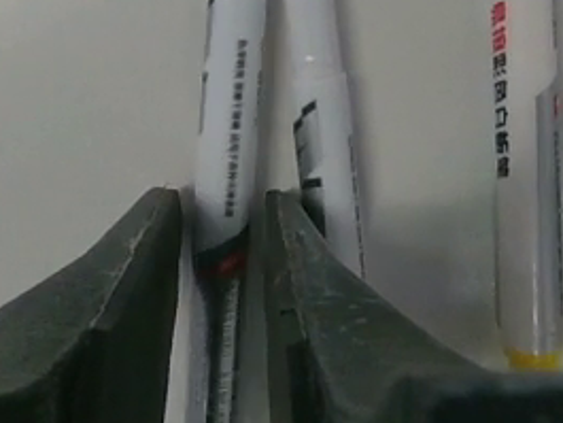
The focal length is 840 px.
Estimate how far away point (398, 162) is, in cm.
14.5
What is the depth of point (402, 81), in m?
0.14
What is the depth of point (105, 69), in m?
0.15
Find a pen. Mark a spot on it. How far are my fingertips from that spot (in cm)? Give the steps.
Where the fingertips would meet: at (261, 215), depth ≈ 14.9 cm
Pen: at (236, 9), depth ≈ 14.0 cm
Forward = object depth − fingertip depth = 14.0 − 14.9 = -0.9 cm
Right of the fingertips ≈ -0.4 cm
Down from the fingertips ≈ -3.6 cm
Distance = √(forward² + right² + down²) = √((-0.9)² + (-0.4)² + (-3.6)²) = 3.7 cm
